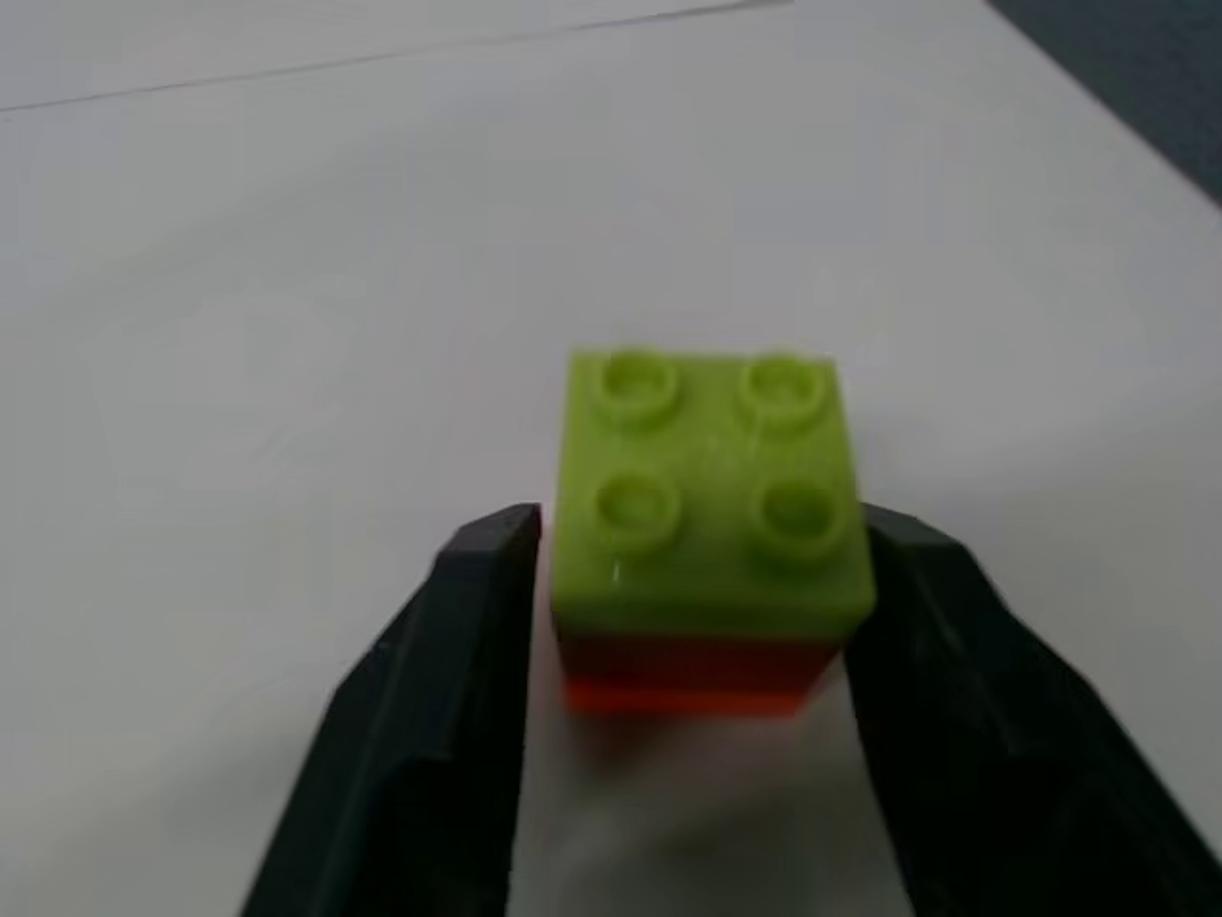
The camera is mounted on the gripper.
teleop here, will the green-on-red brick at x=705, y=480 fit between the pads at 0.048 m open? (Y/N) Y
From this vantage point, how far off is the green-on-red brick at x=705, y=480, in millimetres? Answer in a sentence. From the viewpoint of this photo, the green-on-red brick at x=705, y=480 is 79 mm away.
